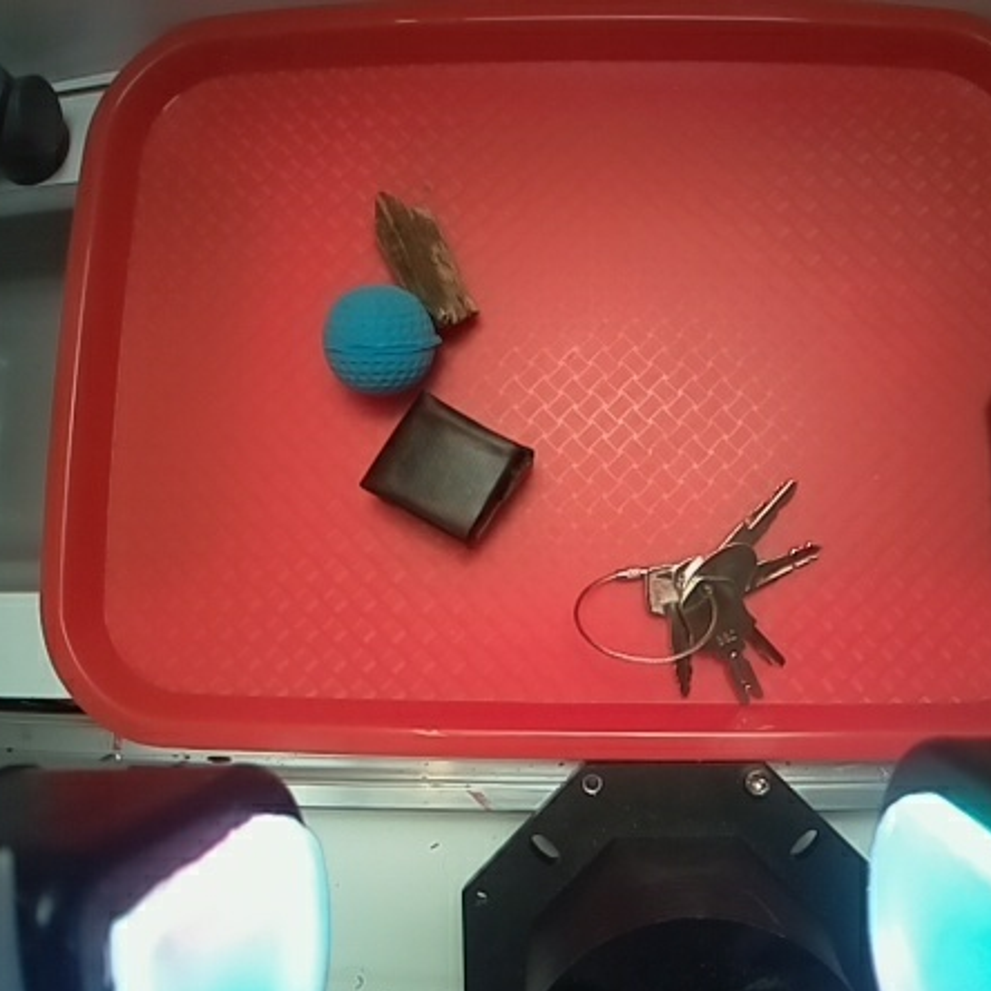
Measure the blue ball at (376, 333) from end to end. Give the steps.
Real span: about 4.0 cm
Opposite edges: (355, 291), (404, 389)
Span in pixels = sqrt((404 - 355)^2 + (389 - 291)^2) = 110 px
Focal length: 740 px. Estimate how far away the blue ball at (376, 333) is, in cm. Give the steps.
Depth = focal length * real span / span in pixels = 740 * 4.0 / 110 = 26.9 cm
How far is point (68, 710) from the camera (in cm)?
29.7
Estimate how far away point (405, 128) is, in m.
0.309
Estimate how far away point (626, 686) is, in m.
0.285
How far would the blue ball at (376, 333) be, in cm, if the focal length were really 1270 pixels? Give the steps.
Depth = focal length * real span / span in pixels = 1270 * 4.0 / 110 = 46.2 cm
